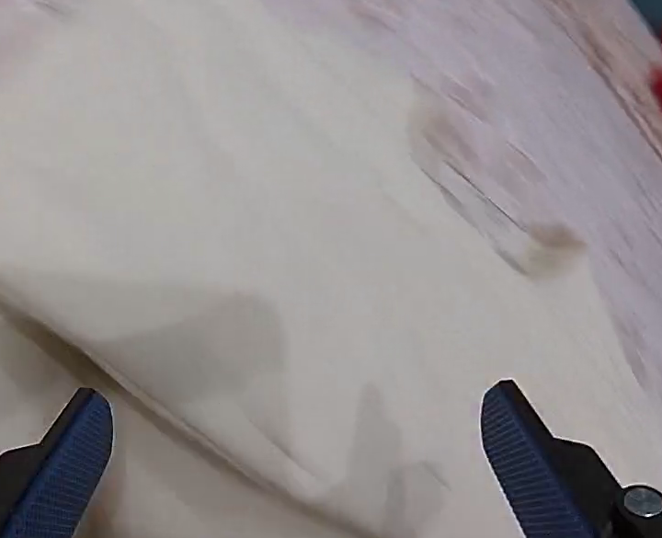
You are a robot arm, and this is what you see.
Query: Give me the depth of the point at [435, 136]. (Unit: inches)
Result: I'd estimate 18.2 in.
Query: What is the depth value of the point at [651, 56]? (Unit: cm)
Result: It's roughly 124.8 cm from the lens.
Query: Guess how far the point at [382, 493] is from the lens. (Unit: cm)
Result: The camera is 24.3 cm from the point at [382, 493].
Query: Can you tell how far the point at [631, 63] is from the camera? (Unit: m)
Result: 1.204 m from the camera.
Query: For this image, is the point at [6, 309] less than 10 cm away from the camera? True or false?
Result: false
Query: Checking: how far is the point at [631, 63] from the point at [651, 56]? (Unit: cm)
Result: About 11.8 cm apart.
